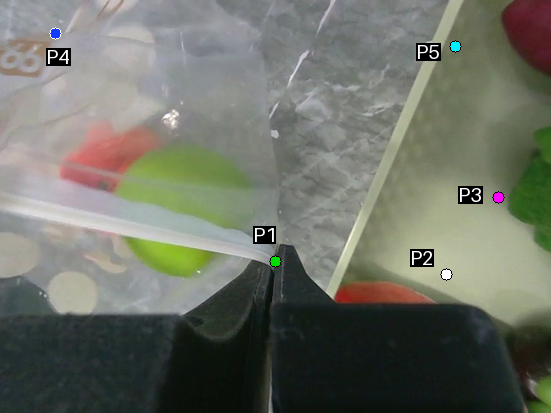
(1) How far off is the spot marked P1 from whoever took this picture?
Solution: Approx. 12 cm.
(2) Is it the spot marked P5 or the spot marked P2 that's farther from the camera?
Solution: The spot marked P2.
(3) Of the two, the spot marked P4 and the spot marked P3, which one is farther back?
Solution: The spot marked P4.
